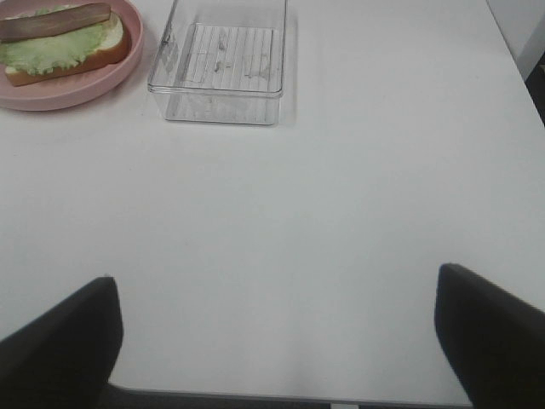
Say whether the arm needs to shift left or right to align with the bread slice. left
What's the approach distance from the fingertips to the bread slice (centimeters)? 41.1
